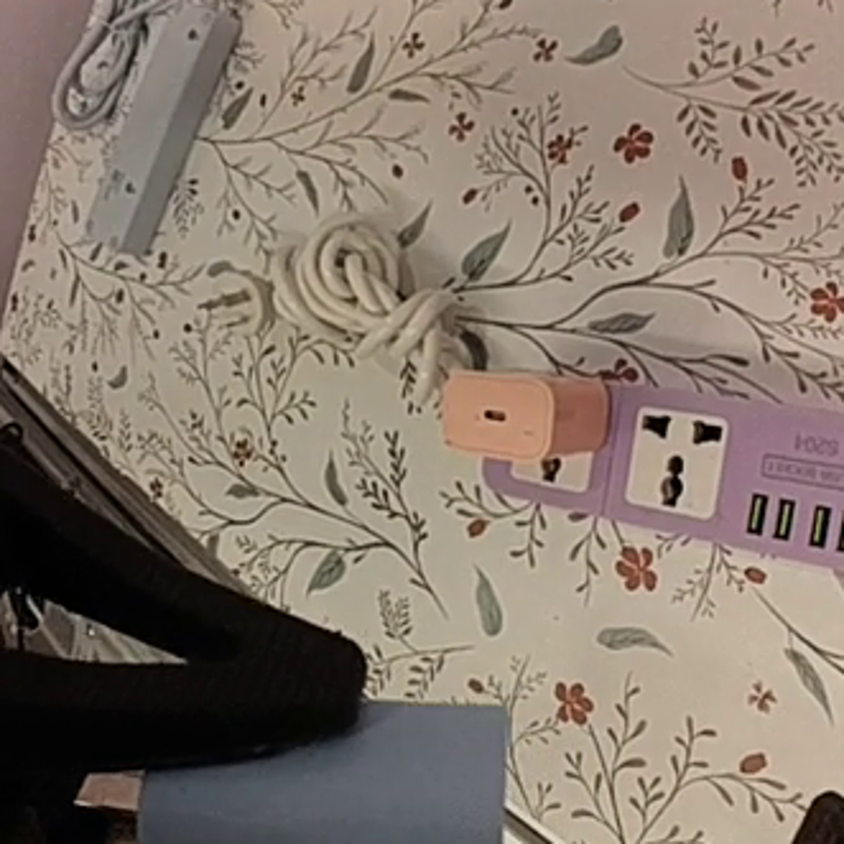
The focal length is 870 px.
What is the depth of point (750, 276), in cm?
29.9
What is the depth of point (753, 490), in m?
0.265
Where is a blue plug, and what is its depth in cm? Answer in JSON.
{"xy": [335, 842], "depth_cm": 8.6}
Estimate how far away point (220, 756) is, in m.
0.092
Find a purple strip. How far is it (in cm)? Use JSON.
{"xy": [740, 478], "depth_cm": 26.8}
